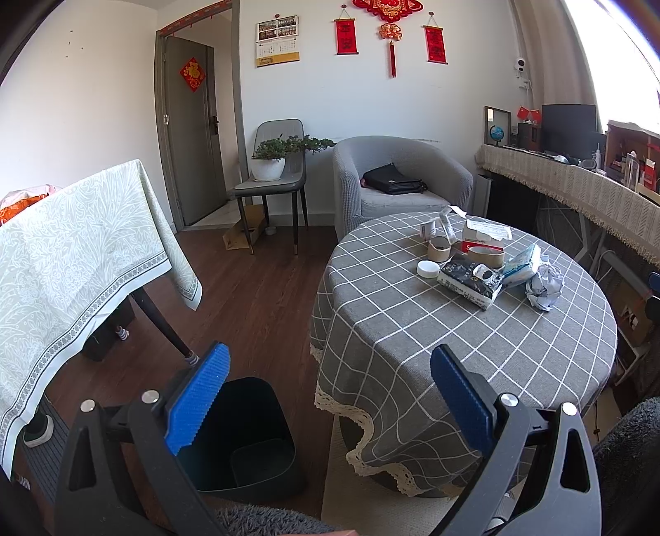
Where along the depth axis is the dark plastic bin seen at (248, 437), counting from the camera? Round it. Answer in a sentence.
The dark plastic bin seen at (248, 437) sits about 0.55 meters away.

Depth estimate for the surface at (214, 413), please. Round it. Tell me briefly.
Depth: 0.46 meters.

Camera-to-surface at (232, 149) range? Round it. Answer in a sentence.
Its depth is about 2.52 meters.

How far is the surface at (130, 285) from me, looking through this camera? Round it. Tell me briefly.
0.45 meters.

